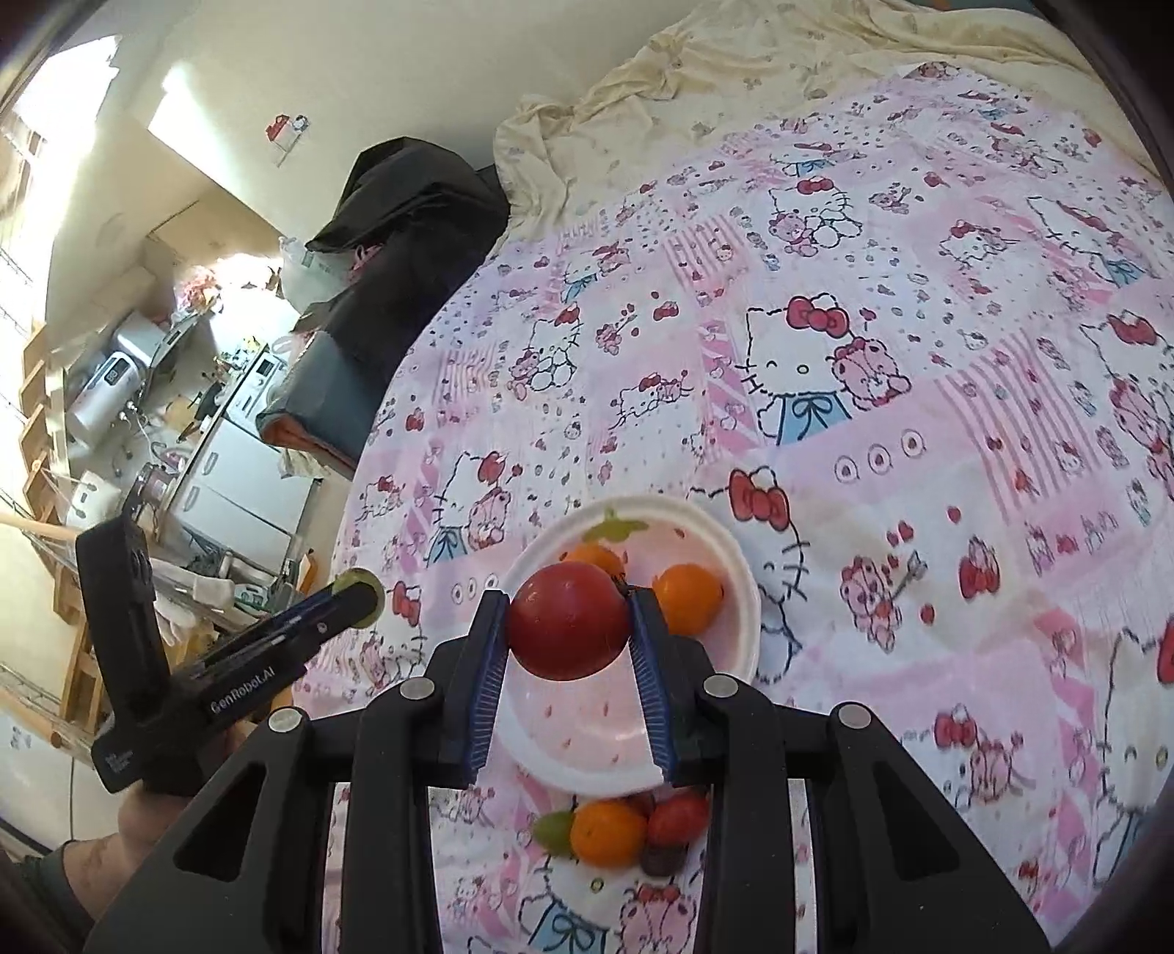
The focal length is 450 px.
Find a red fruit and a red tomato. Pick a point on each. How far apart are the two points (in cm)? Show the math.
Red fruit: at (679, 820), depth ≈ 18.0 cm
Red tomato: at (569, 624), depth ≈ 11.4 cm
Difference across the image ≈ 14.5 cm
Depth difference = 18.0 - 11.4 = 6.6 cm
Distance = sqrt(difference across the image^2 + depth difference^2) = sqrt(14.5^2 + 6.6^2) = 15.9 cm
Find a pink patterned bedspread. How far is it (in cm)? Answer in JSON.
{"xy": [899, 310], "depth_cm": 23.6}
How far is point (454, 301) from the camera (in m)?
0.641
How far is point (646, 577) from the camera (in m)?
0.299
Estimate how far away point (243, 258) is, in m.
2.270
